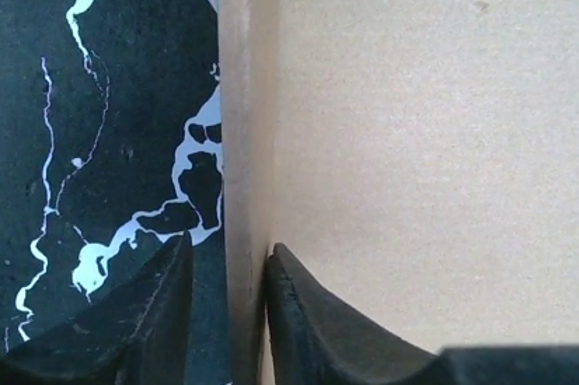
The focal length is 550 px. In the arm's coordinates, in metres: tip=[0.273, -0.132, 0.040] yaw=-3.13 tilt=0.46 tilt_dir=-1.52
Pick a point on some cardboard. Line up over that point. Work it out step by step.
Cardboard: at (457, 76)
Where the gripper would land: (227, 253)
Error right in the picture: about 0.063 m
Error up in the picture: about 0.044 m
Picture right, in the arm's axes = (cos(yaw), sin(yaw)) = (cos(-3.13), sin(-3.13)) = (-1.000, -0.012)
Picture up, in the arm's axes = (-sin(yaw), cos(yaw)) = (0.012, -1.000)
Move = error right * picture right + error up * picture up = 0.063 * (-1.000, -0.012) + 0.044 * (0.012, -1.000) = (-0.062, -0.045) m
Goal = tip + move = (0.273, -0.132) + (-0.062, -0.045) = (0.211, -0.177) m
Distance to move = sqrt((-0.062)^2 + (-0.045)^2) = 0.077 m
Lined up to begin with (within 0.02 m)? 0.077 >= 0.02, so no
